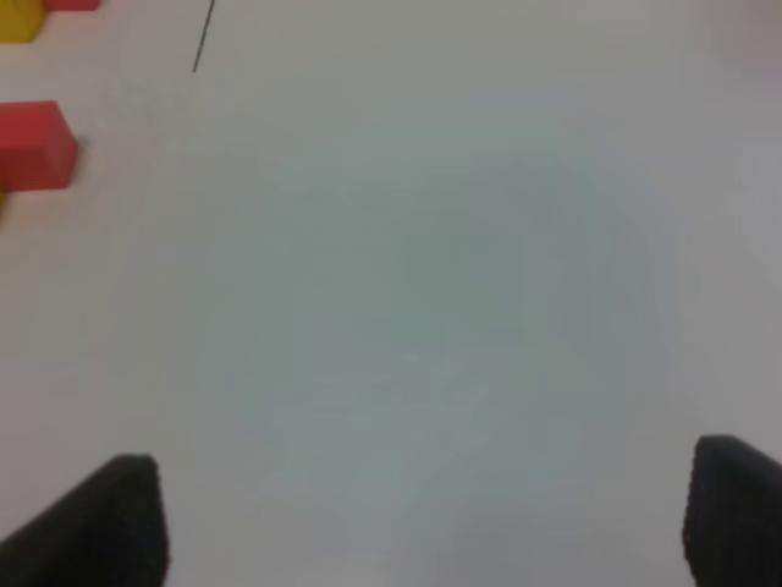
Sideways, where's the red block seen at <39, 147> compared to the fingertips (centimeters)? Use a full sentence.

For the fingers to line up with the red block seen at <39, 147>, the hand should shift 21.9 cm left.

Along the gripper's pointing direction, would the red block seen at <39, 147> lie beyond a 10 cm advance? (yes/no)

Yes

